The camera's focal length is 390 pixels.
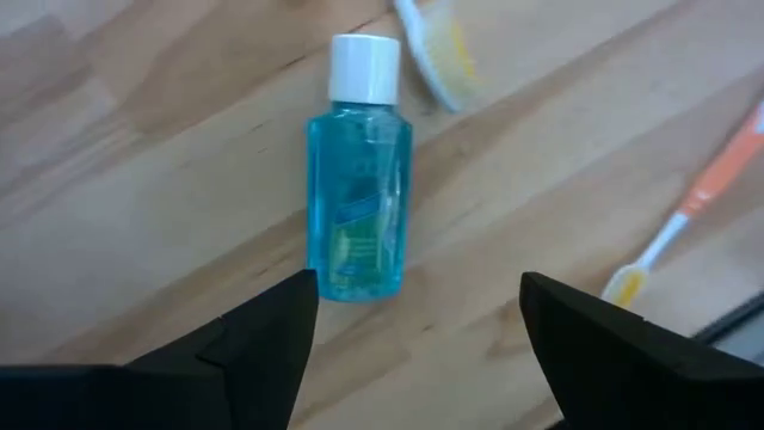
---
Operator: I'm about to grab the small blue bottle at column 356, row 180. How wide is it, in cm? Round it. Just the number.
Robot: 4
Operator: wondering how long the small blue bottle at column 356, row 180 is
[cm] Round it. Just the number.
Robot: 9
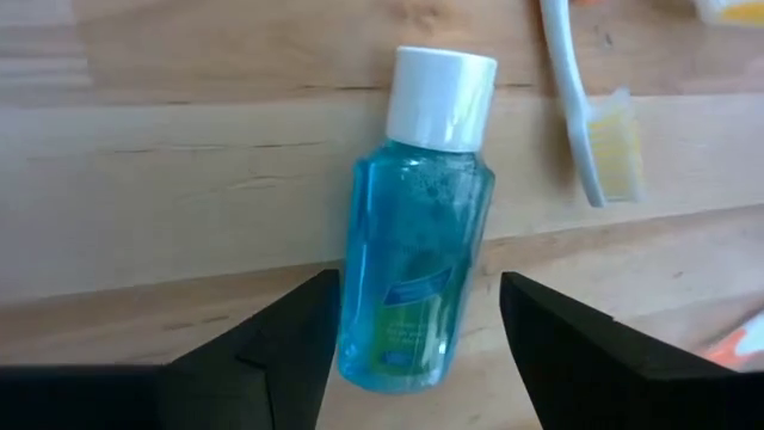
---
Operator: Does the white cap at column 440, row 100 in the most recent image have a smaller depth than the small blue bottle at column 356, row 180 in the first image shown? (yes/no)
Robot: Yes
